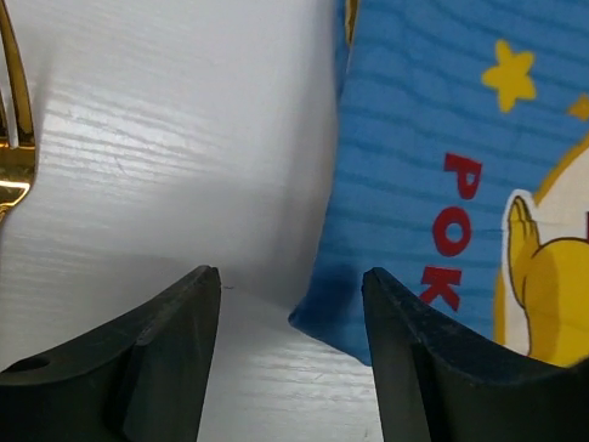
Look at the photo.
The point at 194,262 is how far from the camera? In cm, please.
It's 16.5 centimetres away.
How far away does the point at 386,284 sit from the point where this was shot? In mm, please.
I'd estimate 127 millimetres.
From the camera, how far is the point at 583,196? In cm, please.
Roughly 20.0 centimetres.
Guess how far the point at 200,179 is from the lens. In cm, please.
It's roughly 16.5 centimetres from the lens.
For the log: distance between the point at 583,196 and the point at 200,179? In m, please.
About 0.161 metres apart.
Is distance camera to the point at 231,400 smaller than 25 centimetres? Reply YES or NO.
YES
